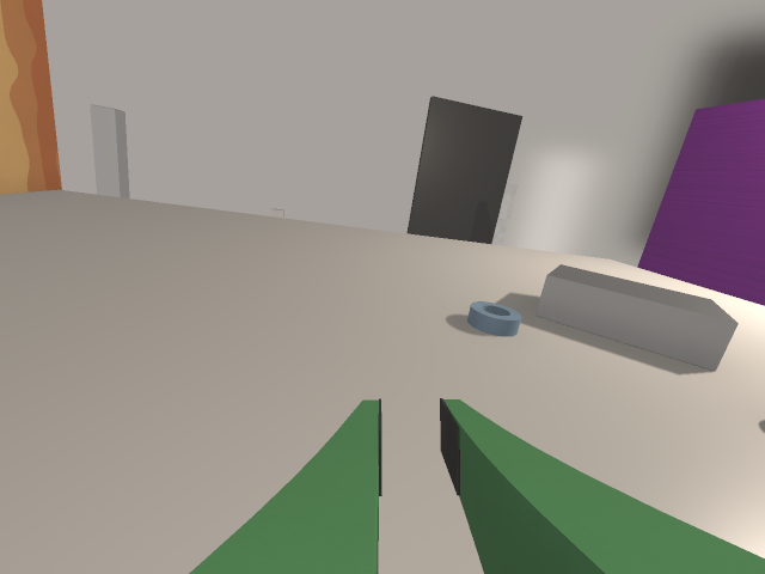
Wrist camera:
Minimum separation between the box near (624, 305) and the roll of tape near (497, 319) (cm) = 7
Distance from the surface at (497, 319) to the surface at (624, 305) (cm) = 16
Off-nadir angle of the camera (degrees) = 73
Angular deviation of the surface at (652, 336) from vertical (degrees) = 0
